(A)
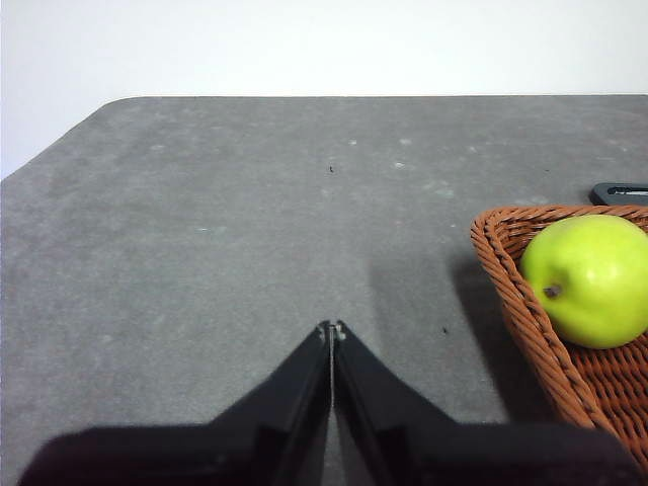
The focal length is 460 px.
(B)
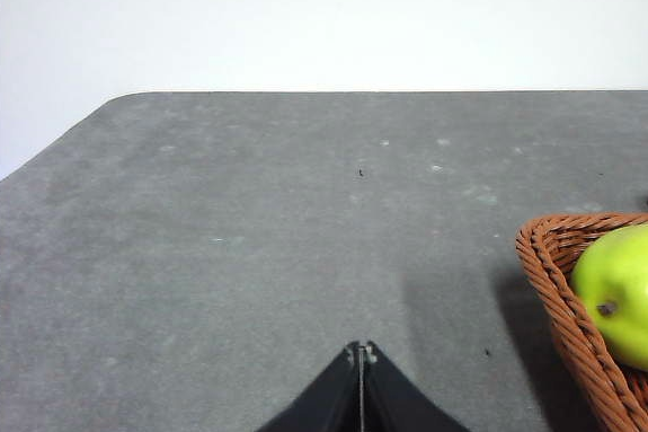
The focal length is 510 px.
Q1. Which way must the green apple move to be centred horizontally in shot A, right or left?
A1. left

